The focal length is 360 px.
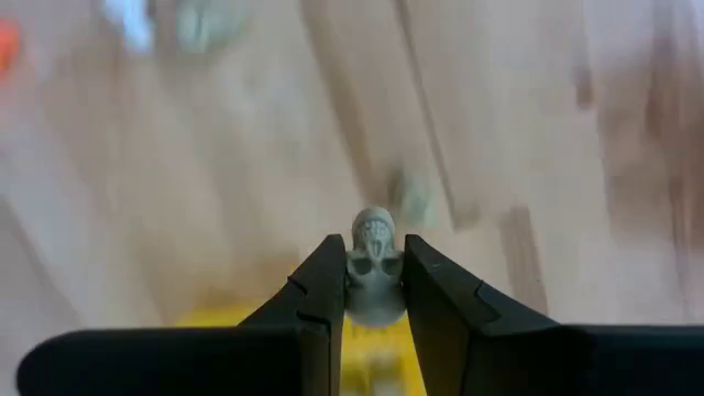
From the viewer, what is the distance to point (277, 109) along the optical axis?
0.18 m

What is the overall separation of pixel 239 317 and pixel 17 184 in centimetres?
13.4

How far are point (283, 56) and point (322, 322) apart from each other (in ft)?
0.48

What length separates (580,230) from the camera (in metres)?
0.20

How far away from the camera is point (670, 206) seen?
7.99 inches

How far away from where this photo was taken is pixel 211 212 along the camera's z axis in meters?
0.19

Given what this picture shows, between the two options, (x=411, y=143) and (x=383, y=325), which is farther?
(x=411, y=143)

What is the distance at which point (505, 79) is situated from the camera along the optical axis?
0.592 ft

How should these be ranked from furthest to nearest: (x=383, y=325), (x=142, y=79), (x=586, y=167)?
(x=586, y=167) > (x=142, y=79) > (x=383, y=325)

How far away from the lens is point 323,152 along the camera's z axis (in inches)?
7.35

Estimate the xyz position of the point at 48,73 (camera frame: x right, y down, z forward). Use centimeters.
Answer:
(-14.4, -5.9, 17.1)

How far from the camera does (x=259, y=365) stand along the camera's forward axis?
0.114 feet

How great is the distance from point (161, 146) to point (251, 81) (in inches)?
2.26

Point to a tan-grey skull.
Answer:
[373, 264]

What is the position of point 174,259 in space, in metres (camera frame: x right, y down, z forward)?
(-0.097, 0.036, 0.200)

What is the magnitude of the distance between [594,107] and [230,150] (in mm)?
191

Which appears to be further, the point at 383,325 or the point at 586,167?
the point at 586,167

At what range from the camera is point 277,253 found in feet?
0.66
